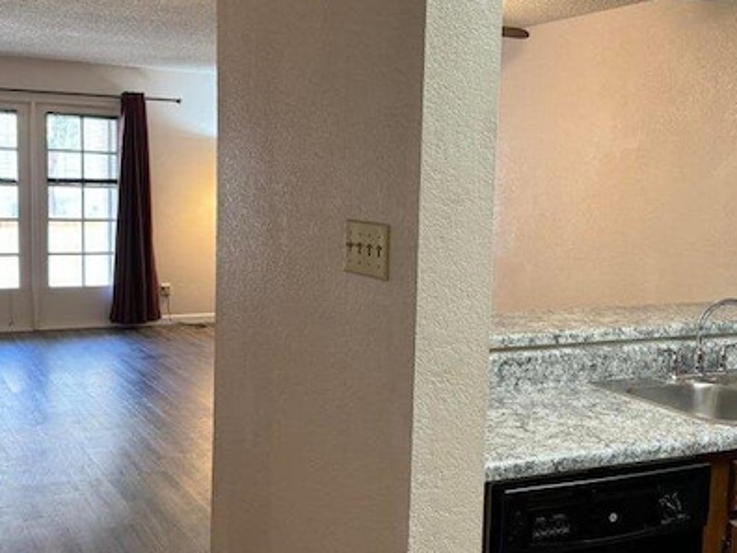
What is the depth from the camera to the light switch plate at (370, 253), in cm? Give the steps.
Edge pixels: (369, 221), (369, 278)
Physical size across the view ≈ 10.8 cm
Size in pixels = 278 - 221 = 57 px
Focal length ≈ 900 px
Distance from the camera = focal length * physical size / size in pixels = 900 * 10.8 / 57 = 170.5 cm
